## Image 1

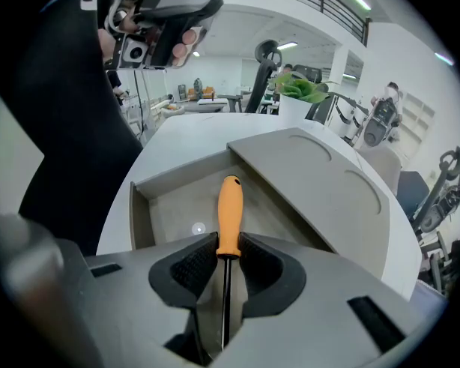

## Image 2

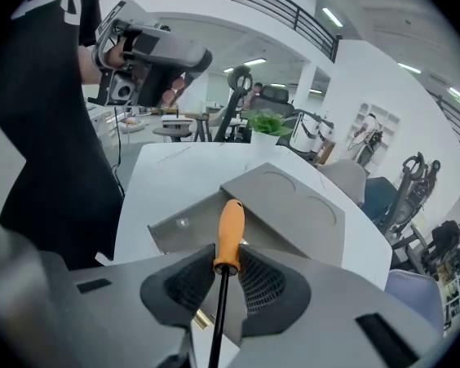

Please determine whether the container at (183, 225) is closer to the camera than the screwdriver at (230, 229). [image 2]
no
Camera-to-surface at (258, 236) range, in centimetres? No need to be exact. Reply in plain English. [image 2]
Depth: 20 centimeters.
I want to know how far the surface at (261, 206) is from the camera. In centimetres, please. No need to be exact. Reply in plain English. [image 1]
The camera is 14 centimeters from the surface at (261, 206).
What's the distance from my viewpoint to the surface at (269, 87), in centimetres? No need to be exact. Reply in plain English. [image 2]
I'd say 113 centimeters.
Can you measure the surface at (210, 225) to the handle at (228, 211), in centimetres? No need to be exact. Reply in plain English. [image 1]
Estimated: 3 centimeters.
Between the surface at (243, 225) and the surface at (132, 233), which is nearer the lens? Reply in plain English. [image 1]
The surface at (132, 233) is closer to the camera.
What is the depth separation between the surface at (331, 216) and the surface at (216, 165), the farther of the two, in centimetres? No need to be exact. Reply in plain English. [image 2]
That's about 14 centimeters.
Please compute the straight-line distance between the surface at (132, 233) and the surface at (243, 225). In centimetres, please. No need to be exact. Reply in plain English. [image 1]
Somewhere around 11 centimeters.
